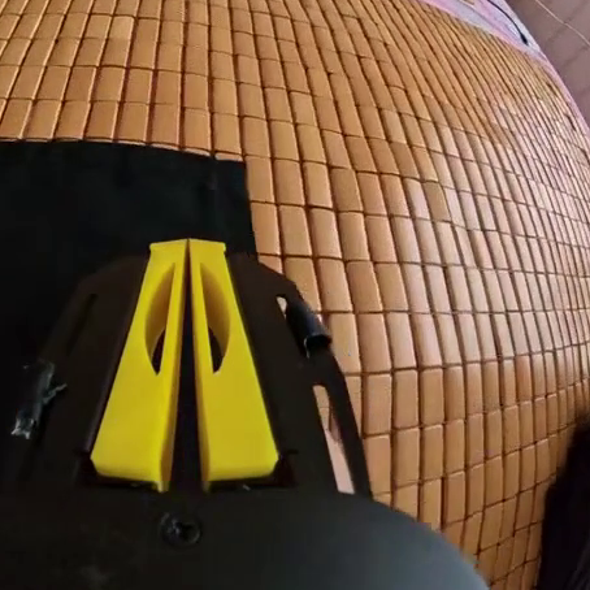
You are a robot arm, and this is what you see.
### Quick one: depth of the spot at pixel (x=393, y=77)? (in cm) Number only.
35.9

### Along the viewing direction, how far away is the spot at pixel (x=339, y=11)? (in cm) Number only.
37.4

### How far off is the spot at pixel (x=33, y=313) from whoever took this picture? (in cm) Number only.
16.6

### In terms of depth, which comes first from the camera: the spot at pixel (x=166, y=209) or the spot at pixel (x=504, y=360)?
spot at pixel (x=166, y=209)

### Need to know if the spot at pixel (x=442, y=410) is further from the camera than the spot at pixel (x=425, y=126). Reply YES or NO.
NO

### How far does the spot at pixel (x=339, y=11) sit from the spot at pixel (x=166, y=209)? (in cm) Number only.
36.5

